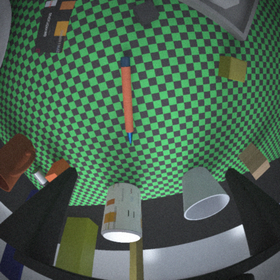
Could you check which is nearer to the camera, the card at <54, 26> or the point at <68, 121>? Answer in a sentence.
From the camera's viewpoint, the closer of the card at <54, 26> and the point at <68, 121> is the card at <54, 26>.
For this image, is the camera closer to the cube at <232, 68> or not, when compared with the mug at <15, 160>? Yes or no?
Yes
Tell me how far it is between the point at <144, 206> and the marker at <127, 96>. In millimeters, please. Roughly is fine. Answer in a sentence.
The vector from the point at <144, 206> to the marker at <127, 96> has a length of 1829 mm.
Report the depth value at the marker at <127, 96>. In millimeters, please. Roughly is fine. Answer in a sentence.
The camera is separated from the marker at <127, 96> by 171 mm.
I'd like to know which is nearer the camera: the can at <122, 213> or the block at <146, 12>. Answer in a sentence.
Between the can at <122, 213> and the block at <146, 12>, the one closer to the camera is the block.
